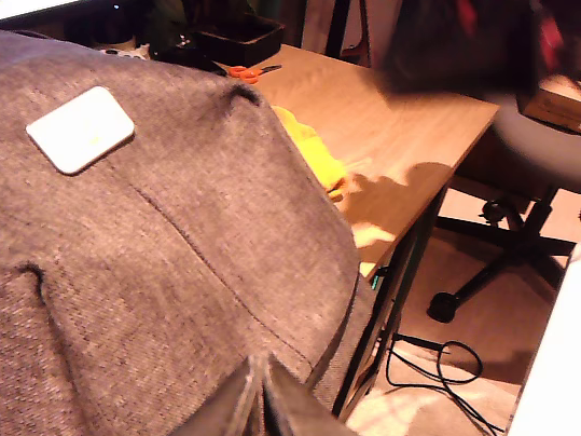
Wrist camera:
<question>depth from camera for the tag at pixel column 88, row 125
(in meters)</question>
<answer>I'd say 0.226 m.</answer>
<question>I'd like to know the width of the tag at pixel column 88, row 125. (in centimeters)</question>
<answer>I'd estimate 3.0 cm.</answer>
